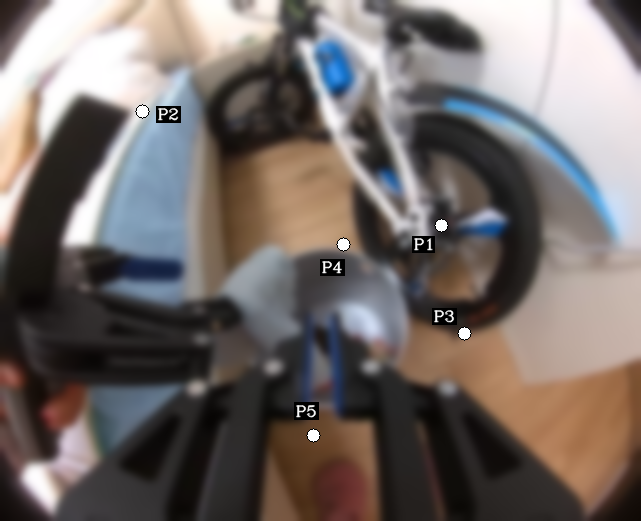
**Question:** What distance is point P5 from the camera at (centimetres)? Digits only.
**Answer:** 46.4

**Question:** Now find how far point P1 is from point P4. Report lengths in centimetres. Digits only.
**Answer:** 38.0

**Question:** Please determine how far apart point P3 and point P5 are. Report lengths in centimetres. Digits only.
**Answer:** 43.7

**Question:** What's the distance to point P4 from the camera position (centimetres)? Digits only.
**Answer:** 69.9

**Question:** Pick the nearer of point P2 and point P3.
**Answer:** point P2

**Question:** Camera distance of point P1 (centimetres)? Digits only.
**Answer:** 33.7

